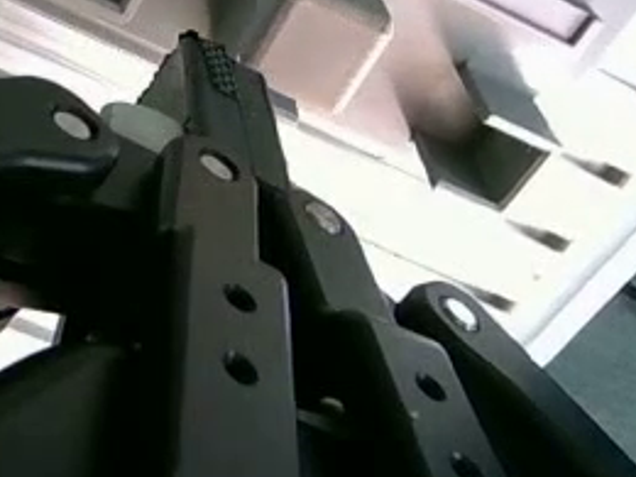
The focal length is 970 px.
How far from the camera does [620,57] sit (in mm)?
410

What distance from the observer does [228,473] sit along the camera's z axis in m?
0.075

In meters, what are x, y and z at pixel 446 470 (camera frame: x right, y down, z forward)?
(0.011, 0.020, 0.090)

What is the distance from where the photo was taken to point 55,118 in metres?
0.113

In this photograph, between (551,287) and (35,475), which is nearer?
(35,475)

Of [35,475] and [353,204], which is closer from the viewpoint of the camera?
[35,475]

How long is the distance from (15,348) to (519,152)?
25.3cm

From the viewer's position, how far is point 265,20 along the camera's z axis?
229 mm

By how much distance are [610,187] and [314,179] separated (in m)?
0.129

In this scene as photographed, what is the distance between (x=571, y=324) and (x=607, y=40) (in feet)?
0.503

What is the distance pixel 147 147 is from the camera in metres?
0.128

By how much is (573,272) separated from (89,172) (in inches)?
15.53

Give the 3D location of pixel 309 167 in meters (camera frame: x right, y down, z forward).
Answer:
(-0.004, -0.031, 0.424)

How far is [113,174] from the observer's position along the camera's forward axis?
11.8cm

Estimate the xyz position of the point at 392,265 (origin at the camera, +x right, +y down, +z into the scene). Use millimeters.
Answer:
(33, 12, 459)

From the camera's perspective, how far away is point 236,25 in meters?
0.353

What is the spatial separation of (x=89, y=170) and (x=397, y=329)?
1.52 inches

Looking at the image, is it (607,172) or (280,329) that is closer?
(280,329)

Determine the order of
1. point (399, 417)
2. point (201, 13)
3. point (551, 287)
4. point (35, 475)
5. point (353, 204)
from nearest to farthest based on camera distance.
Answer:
point (35, 475), point (399, 417), point (201, 13), point (353, 204), point (551, 287)

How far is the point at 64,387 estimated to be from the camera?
0.275 ft

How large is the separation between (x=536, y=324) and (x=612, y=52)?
143 mm

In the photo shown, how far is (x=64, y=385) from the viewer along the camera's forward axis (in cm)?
8.4

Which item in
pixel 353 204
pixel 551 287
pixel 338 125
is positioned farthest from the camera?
pixel 551 287
